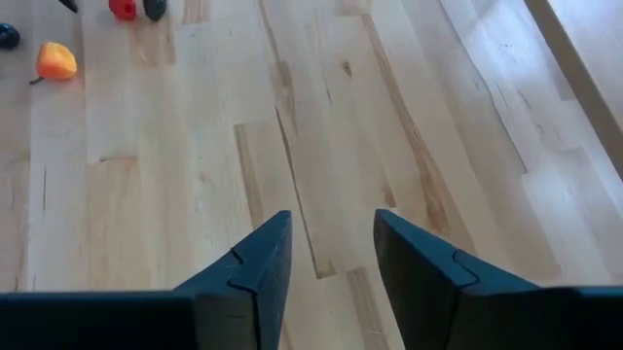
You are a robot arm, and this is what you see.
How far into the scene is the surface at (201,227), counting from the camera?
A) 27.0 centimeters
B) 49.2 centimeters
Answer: A) 27.0 centimeters
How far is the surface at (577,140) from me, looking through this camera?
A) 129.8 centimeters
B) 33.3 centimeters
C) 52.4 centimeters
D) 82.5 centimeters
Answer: B) 33.3 centimeters
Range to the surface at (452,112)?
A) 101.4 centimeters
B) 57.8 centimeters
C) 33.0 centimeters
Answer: C) 33.0 centimeters
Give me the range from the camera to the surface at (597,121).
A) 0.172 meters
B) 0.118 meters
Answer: A) 0.172 meters
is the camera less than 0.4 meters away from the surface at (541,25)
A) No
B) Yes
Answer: B) Yes
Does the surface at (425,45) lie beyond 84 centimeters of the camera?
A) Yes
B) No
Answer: B) No
